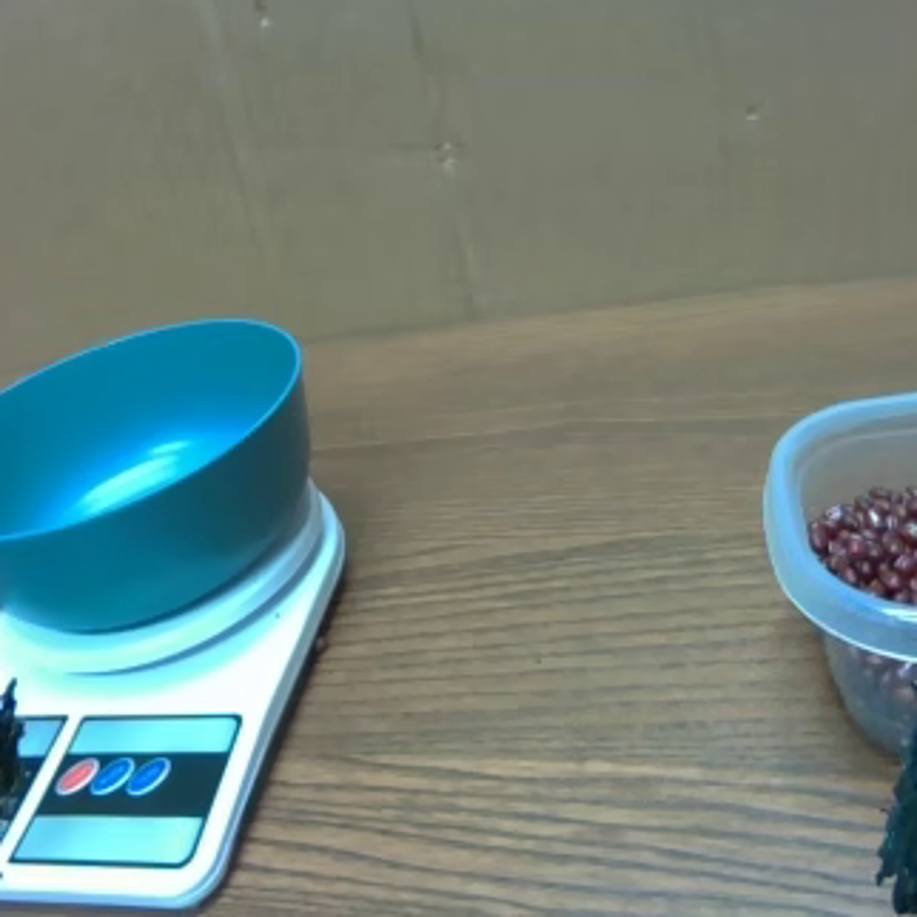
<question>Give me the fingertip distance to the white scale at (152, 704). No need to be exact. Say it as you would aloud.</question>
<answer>twenty-eight centimetres</answer>
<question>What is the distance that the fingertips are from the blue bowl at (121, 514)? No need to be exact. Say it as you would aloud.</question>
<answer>twenty-five centimetres</answer>
